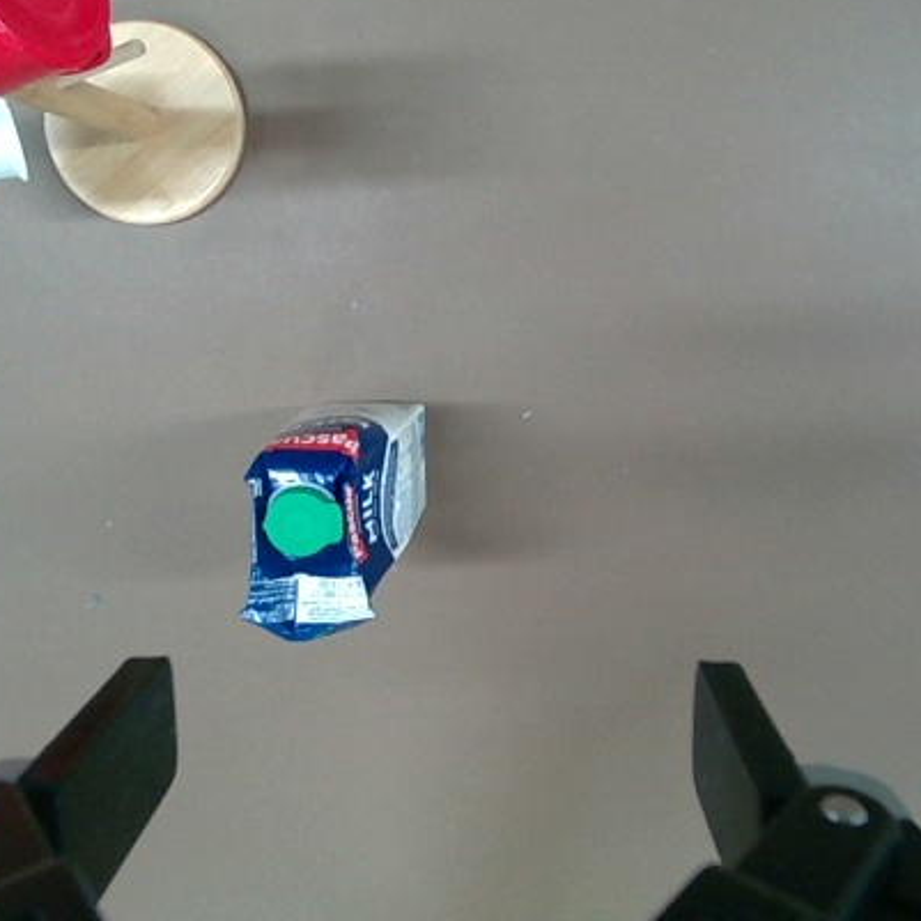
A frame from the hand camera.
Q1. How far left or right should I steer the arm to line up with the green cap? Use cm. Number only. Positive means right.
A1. -7.3

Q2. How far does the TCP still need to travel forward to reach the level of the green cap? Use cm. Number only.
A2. 23.7

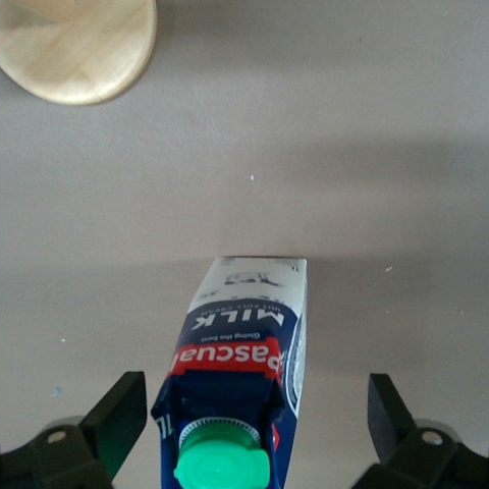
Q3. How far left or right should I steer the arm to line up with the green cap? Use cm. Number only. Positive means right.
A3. -1.2

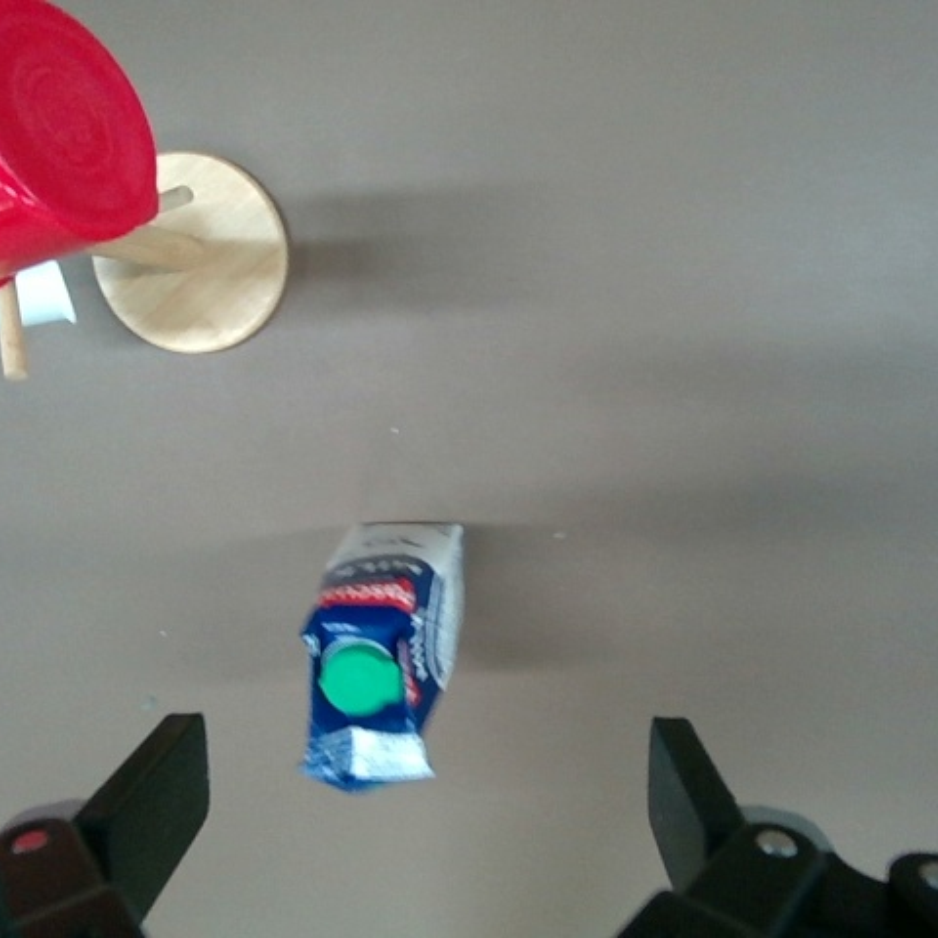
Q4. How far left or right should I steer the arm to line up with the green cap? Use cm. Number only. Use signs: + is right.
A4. -4.1

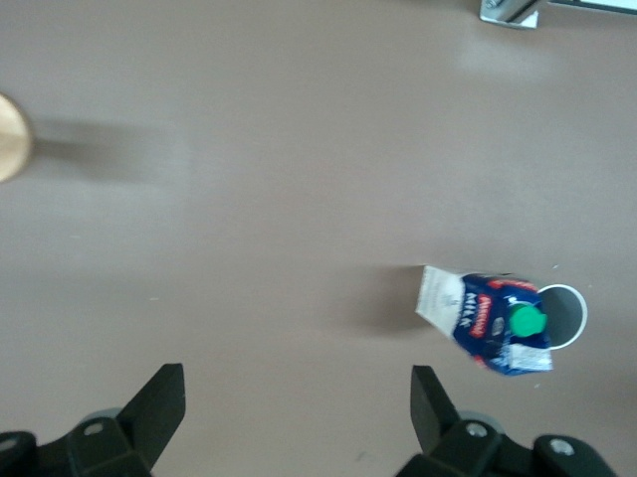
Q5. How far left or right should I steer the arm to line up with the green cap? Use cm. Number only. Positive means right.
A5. 20.8

